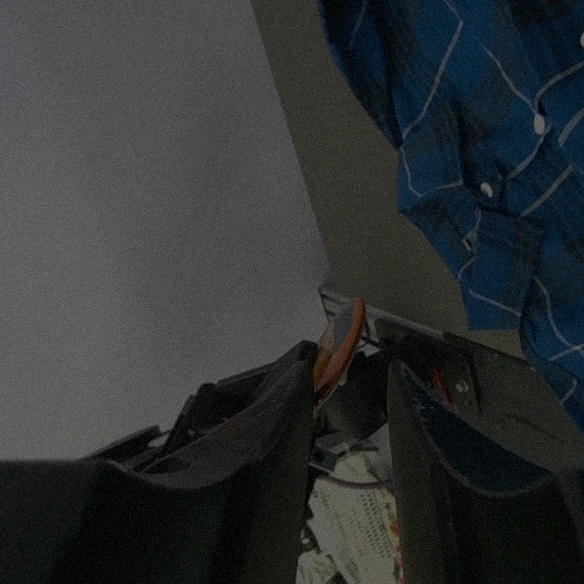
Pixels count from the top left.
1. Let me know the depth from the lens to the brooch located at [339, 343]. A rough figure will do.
Roughly 6 inches.
